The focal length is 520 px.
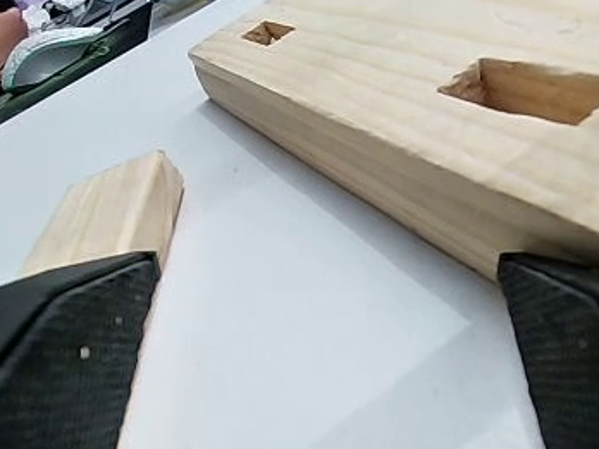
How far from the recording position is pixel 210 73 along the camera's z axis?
0.212 meters

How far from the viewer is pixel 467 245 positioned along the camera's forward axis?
10.1cm

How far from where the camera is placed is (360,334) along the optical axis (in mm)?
106

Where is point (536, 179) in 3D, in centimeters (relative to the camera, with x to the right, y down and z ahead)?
(3.7, -0.7, 7.9)

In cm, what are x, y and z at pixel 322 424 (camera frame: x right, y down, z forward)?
(0.4, 3.6, 9.4)

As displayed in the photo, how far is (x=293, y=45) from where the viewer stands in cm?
17.4

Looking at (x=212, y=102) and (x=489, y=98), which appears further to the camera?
(x=212, y=102)

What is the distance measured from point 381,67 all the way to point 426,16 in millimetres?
27

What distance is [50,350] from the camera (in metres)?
0.066

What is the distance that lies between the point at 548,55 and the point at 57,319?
3.89 inches

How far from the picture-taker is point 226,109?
0.233 meters

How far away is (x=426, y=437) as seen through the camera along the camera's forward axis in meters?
0.083

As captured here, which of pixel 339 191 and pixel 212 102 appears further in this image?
pixel 212 102

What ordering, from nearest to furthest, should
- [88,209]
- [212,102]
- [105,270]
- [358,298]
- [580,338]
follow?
[580,338] → [105,270] → [358,298] → [88,209] → [212,102]

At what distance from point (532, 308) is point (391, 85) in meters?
0.068

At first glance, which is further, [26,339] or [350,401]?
[350,401]

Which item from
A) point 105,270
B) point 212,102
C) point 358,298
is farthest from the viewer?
point 212,102

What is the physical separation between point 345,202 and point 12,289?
0.300 feet

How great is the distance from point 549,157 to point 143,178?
109 mm

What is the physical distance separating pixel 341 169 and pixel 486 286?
5.4 centimetres

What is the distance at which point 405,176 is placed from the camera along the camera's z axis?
10.8cm

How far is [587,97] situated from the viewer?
94 mm

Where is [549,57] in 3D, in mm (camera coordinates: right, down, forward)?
(50, -33, 102)
